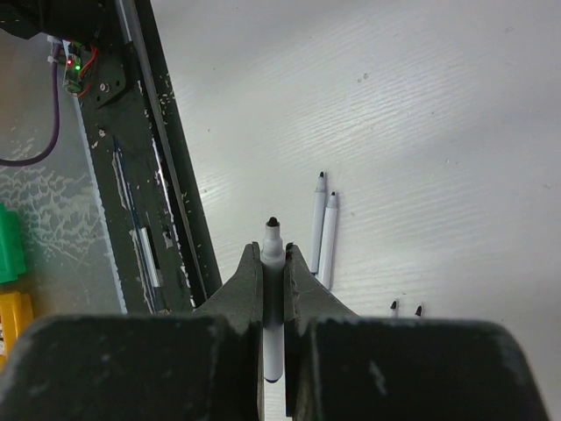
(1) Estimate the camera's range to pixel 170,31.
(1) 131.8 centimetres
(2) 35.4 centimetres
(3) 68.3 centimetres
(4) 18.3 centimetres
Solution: (2) 35.4 centimetres
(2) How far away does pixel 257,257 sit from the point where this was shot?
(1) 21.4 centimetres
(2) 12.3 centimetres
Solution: (2) 12.3 centimetres
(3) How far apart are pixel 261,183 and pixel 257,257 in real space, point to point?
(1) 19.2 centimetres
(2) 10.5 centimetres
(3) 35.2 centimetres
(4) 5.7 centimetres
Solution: (1) 19.2 centimetres
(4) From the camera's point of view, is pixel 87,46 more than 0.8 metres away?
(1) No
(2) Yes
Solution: (1) No
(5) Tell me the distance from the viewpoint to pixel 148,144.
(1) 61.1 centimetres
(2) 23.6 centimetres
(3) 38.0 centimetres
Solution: (3) 38.0 centimetres
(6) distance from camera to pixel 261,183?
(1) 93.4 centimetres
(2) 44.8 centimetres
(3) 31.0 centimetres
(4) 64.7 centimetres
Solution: (3) 31.0 centimetres
